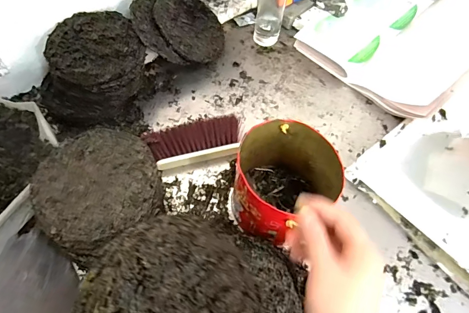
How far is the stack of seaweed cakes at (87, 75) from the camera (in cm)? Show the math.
Edges: (92, 11), (91, 125)
Physical span ≈ 25.8 cm
Apparent span = sqrt((92 - 91)^2 + (125 - 11)^2) = 114 px
Focal length ≈ 340 px
Distance = focal length * physical span / apparent span = 340 * 25.8 / 114 = 76.9 cm
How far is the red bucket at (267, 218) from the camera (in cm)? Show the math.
Edges: (281, 119), (281, 244)
Physical span ≈ 22.6 cm
Apparent span = 244 - 119 = 125 px
Distance = focal length * physical span / apparent span = 340 * 22.6 / 125 = 61.5 cm
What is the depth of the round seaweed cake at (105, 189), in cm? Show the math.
Edges: (40, 229), (147, 145)
Physical span ≈ 22.0 cm
Apparent span = sqrt((147 - 40)^2 + (229 - 145)^2) = 136 px
Distance = focal length * physical span / apparent span = 340 * 22.0 / 136 = 55.0 cm
